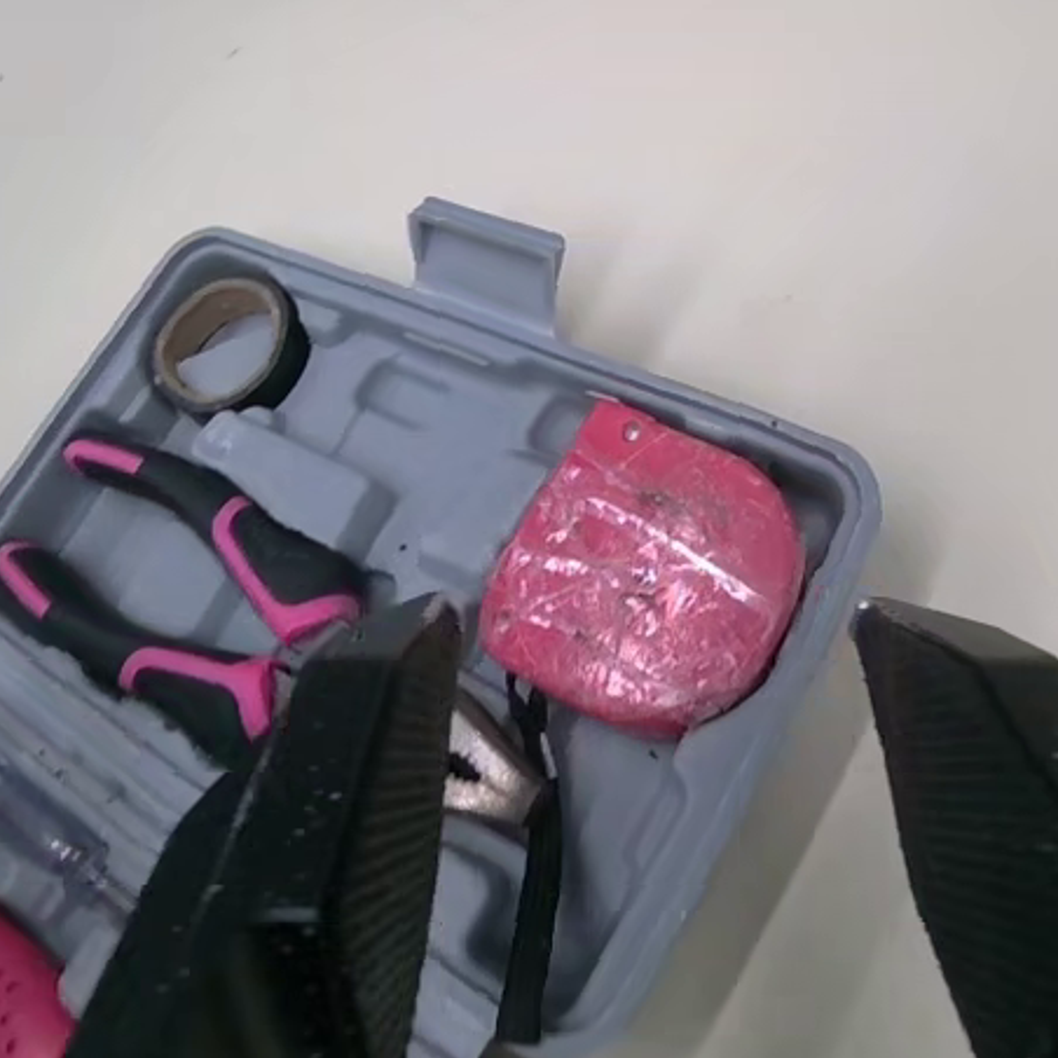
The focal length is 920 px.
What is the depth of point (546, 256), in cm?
19.4
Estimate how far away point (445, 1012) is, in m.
0.148
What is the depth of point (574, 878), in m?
0.164
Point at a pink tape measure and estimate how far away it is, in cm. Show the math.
Location: (649, 569)
Edge pixels: (584, 712), (718, 444)
Size in the image = √((718 − 584)² + (712 − 444)²) = 300 px
Real size ≈ 5.6 cm
Depth = focal length × real size ÷ size in the image = 920 × 5.6 ÷ 300 = 17.2 cm
